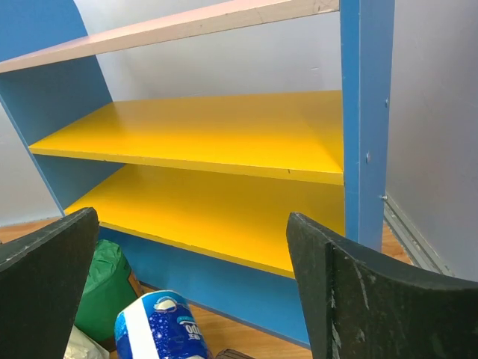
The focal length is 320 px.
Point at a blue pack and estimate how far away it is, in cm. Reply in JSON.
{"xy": [157, 332], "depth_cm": 36.4}
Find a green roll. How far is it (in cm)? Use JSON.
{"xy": [110, 288], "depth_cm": 45.0}
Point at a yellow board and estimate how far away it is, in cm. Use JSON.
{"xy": [269, 134], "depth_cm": 34.1}
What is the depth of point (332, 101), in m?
0.376
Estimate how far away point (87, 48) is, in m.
0.320
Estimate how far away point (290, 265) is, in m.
0.355
